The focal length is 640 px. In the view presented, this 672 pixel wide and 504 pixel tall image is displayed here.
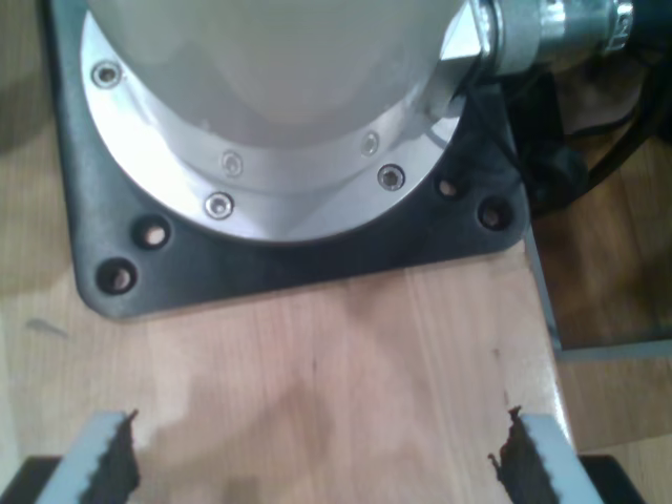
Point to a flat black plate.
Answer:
(316, 264)

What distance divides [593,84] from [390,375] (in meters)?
1.02

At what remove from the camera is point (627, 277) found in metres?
1.01

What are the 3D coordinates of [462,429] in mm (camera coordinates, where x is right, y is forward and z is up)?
(40, 205, -55)

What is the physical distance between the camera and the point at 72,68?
208mm

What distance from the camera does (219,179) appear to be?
165 millimetres

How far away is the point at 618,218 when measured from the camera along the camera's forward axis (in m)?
1.03

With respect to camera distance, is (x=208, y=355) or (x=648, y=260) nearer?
(x=208, y=355)

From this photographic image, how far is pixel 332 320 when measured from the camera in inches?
8.17

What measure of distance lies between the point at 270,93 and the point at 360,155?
0.04 m

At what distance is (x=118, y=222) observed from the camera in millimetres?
201

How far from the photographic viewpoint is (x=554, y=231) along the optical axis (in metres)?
1.02

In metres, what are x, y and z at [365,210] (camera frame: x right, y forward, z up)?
(0.009, 0.191, 0.014)

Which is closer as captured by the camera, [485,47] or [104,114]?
[485,47]

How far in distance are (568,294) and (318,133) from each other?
3.129 feet

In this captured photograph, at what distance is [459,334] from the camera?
210 mm

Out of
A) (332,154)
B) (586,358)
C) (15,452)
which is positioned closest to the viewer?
(332,154)

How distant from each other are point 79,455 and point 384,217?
114 millimetres
